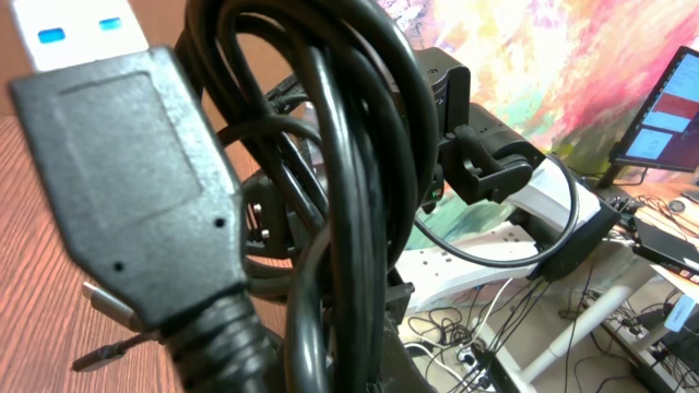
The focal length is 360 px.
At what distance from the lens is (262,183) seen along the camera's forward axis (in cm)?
25.2

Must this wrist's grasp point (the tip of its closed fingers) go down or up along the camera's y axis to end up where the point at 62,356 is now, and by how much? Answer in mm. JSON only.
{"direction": "down", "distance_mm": 139}

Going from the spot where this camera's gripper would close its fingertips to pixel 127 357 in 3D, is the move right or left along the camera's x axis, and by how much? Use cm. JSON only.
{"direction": "left", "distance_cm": 25.3}

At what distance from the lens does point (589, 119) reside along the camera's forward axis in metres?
1.244

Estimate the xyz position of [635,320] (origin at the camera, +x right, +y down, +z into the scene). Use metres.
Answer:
(1.563, 0.678, 1.930)

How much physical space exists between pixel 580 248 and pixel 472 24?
2.104ft

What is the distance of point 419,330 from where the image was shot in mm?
1601

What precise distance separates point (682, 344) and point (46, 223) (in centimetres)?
251.1

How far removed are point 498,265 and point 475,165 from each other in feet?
0.595

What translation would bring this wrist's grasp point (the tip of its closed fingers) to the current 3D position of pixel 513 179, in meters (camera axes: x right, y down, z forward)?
(0.134, -0.048, 0.194)

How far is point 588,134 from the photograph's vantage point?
1295mm

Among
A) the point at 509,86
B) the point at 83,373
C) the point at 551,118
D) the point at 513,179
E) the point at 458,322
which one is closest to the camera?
the point at 513,179

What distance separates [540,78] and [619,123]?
0.529 m

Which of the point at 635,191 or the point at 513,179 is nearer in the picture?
the point at 513,179

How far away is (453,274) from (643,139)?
3.805ft

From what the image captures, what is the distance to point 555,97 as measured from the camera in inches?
43.79

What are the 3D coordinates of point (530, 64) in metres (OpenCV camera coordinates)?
(0.506, -0.373, 0.993)

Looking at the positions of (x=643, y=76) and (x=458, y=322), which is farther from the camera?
(x=458, y=322)

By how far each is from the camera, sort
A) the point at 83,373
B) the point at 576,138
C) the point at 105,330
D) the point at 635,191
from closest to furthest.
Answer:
the point at 83,373
the point at 105,330
the point at 576,138
the point at 635,191

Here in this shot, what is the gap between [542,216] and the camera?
40.2 centimetres

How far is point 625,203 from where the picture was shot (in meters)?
1.183

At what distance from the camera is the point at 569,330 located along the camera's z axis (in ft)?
4.620

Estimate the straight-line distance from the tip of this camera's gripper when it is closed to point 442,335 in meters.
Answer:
1.691

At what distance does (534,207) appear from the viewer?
0.383 meters

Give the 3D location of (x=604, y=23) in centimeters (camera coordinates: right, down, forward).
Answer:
(72.3, -49.5, 100.0)

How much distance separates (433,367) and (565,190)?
4.275 ft

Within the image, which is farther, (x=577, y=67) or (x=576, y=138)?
(x=576, y=138)
